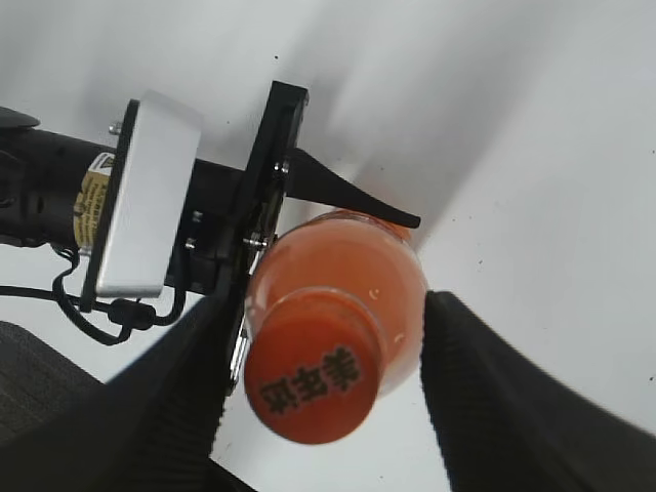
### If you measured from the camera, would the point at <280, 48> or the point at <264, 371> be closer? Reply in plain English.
The point at <264, 371> sits closer.

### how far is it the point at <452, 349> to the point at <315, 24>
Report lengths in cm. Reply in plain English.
I'd say 28.0 cm.

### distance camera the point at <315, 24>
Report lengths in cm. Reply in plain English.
That's 32.6 cm.

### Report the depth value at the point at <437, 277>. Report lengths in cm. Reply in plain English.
Approximately 33.0 cm.

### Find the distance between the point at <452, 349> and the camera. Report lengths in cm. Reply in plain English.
9.5 cm, roughly.

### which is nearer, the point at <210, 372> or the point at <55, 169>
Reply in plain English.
Going with the point at <210, 372>.

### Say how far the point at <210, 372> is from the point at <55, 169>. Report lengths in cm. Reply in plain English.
Approximately 18.0 cm.

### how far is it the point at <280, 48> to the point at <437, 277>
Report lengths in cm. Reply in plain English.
It's about 18.2 cm.

